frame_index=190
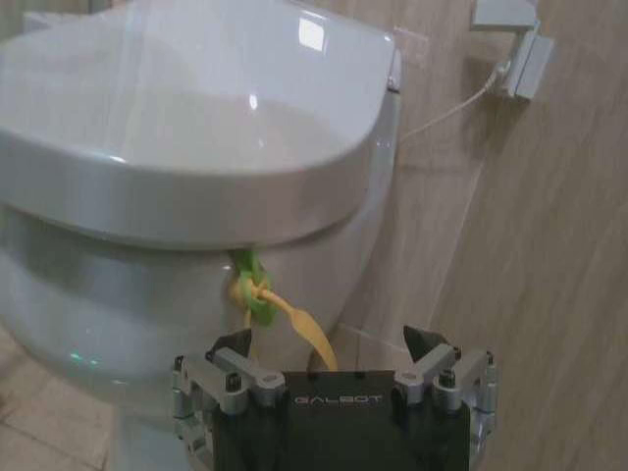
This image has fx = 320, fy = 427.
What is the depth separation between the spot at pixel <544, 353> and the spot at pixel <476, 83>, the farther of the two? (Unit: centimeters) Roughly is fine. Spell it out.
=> Twenty-seven centimetres
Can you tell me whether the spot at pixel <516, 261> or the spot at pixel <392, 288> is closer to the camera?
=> The spot at pixel <516, 261>
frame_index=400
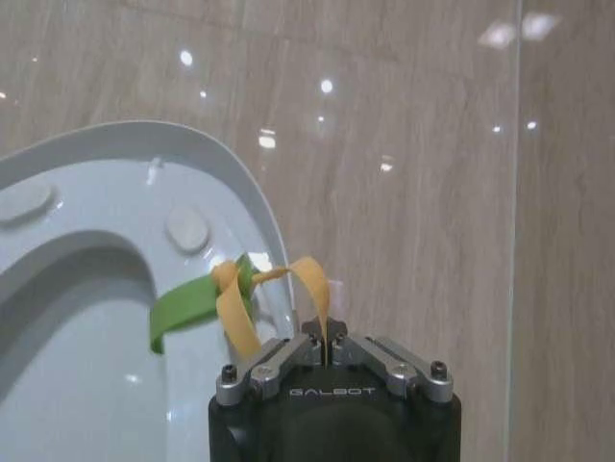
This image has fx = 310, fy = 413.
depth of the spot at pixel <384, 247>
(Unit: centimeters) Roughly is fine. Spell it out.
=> Forty-seven centimetres
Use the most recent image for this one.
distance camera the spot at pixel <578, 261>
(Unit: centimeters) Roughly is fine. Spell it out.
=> Forty centimetres
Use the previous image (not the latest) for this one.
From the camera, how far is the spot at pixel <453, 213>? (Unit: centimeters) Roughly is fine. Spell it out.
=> Seventy-six centimetres
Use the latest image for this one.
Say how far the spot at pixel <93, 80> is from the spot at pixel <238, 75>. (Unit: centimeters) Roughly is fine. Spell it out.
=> Twenty-four centimetres
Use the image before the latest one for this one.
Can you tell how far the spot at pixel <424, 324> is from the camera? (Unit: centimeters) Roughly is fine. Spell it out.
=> Eighty-one centimetres
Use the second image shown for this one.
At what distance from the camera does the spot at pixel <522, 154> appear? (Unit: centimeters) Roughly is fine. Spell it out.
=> Fifty centimetres
